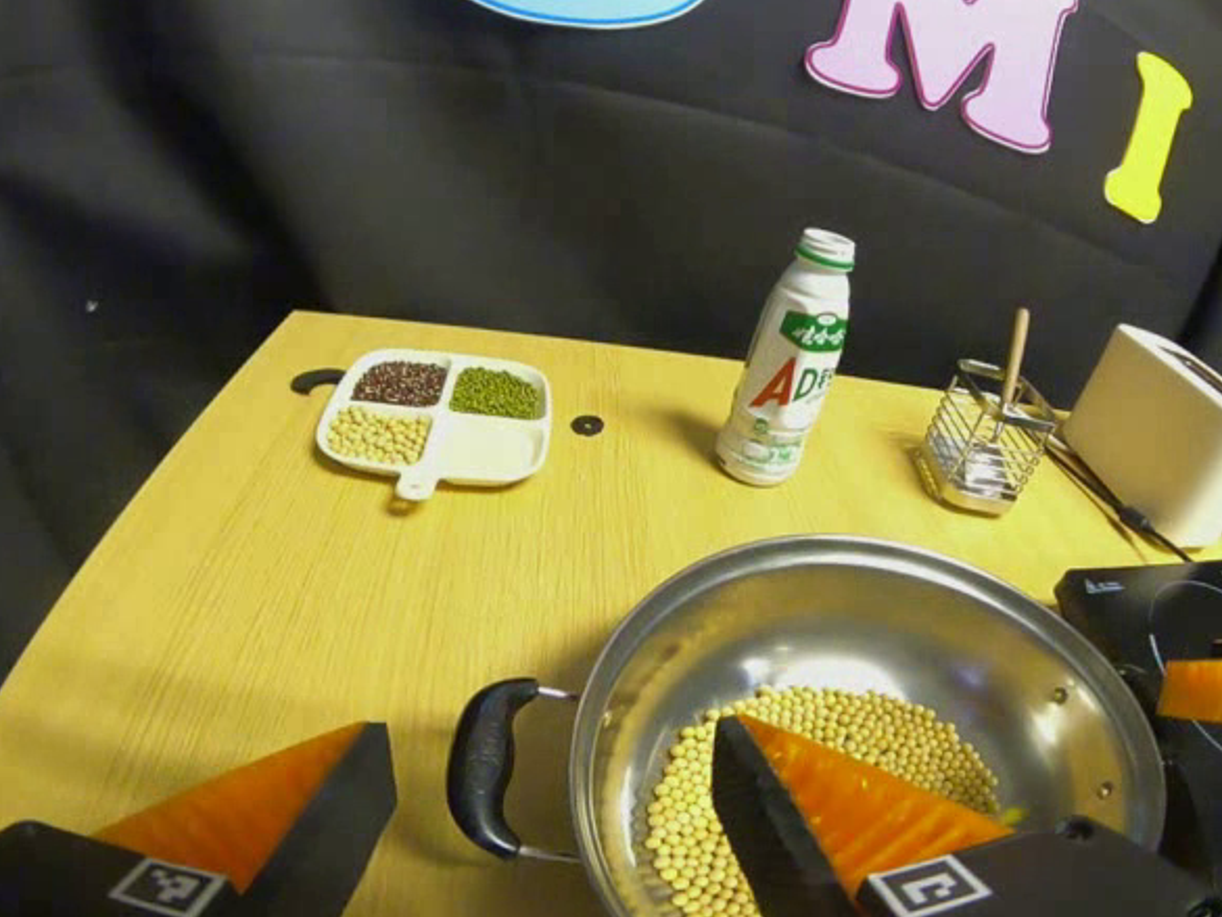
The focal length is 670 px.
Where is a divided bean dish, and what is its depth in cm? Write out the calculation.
Pixel: (437, 418)
Endpoints: (318, 425), (550, 425)
Span in the image = 550 − 318 = 232 px
Real span ≈ 16.4 cm
Depth = focal length × real span / span in the image = 670 × 16.4 / 232 = 47.4 cm
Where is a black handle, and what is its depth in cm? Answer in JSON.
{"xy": [483, 742], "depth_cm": 19.7}
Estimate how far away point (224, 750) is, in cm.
23.5
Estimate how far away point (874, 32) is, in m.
0.541
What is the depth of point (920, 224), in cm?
67.2
